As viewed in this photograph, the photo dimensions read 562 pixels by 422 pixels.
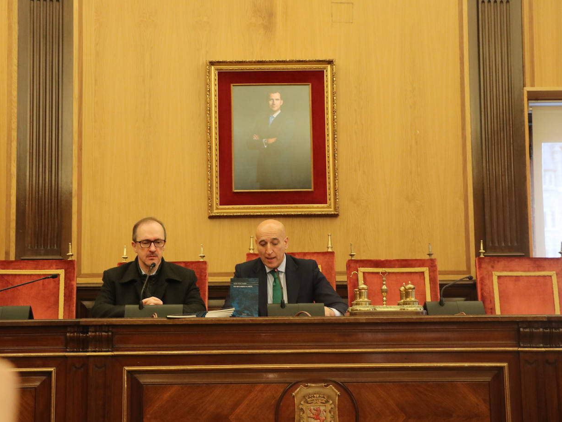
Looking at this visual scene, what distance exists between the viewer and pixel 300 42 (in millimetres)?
5190

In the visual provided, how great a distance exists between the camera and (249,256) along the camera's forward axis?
171 inches

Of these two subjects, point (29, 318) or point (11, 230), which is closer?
point (29, 318)

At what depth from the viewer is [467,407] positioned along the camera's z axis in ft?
9.04

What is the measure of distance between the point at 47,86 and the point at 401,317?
350cm

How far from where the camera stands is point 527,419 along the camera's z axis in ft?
9.05

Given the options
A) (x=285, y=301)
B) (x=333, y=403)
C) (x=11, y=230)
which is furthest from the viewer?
(x=11, y=230)

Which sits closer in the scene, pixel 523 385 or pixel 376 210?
pixel 523 385

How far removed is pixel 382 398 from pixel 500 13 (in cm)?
360

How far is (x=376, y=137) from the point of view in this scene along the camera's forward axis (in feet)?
17.0

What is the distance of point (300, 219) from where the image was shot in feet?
16.8

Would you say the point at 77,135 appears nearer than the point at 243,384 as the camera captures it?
No

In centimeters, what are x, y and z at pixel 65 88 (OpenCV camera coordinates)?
(-163, -92, 510)

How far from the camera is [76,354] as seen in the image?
2771mm

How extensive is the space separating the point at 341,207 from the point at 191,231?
3.75 ft

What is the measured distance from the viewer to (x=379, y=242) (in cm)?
511

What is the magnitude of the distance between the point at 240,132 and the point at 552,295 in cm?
245

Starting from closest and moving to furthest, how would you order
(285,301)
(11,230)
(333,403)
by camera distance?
(333,403)
(285,301)
(11,230)

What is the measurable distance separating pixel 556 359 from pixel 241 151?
2.91 meters

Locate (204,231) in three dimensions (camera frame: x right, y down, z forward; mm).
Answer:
(-574, 154, 5086)

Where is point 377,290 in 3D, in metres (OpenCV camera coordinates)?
(0.62, 0.51, 4.35)

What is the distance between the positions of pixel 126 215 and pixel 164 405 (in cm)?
255

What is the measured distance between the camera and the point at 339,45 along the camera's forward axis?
5.20m
